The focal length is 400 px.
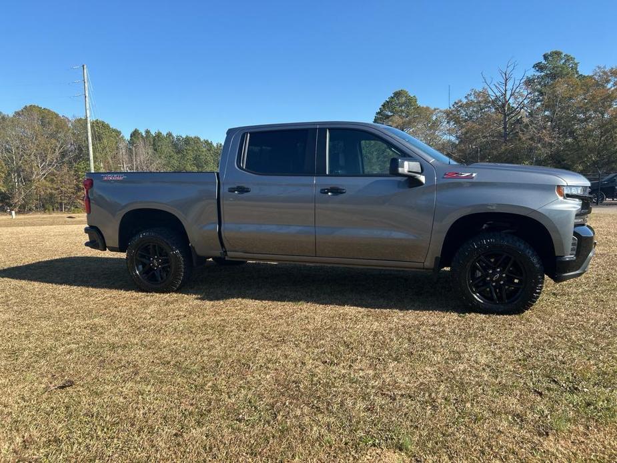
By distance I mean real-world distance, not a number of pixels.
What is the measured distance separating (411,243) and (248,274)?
266 centimetres

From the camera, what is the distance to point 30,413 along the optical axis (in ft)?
7.53

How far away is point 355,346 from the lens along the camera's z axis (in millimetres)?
3133

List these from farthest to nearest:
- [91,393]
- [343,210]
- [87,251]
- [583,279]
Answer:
[87,251] > [583,279] > [343,210] > [91,393]

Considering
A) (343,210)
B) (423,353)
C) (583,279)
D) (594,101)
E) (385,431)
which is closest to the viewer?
(385,431)

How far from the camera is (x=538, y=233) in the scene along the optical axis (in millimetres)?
3826

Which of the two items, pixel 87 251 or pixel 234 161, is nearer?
pixel 234 161

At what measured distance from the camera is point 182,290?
4934mm

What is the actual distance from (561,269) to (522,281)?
347 mm

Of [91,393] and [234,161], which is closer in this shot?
[91,393]

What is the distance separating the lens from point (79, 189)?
49531 mm

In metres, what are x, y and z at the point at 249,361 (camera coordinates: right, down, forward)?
(-0.44, 0.96, 2.91)

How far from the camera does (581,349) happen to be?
117 inches

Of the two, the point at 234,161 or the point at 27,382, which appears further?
the point at 234,161

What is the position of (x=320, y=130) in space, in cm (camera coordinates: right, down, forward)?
(13, -111, 435)

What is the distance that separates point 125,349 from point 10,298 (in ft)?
8.48

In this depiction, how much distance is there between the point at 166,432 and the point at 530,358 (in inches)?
98.1

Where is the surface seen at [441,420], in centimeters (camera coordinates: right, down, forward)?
(73, 103, 216)

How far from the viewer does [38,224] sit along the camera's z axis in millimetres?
21484

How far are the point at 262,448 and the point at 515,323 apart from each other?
8.61 ft

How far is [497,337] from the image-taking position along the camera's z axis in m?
3.26

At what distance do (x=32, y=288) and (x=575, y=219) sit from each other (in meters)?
6.32

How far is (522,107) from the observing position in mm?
33312
